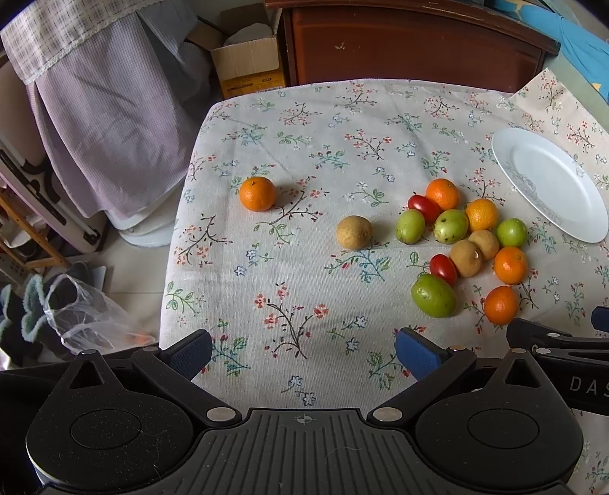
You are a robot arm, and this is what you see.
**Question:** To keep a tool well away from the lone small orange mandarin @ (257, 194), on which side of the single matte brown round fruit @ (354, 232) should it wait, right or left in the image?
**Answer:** Right

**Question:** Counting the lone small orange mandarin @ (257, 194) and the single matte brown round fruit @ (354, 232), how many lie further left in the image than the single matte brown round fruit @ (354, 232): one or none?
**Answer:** One

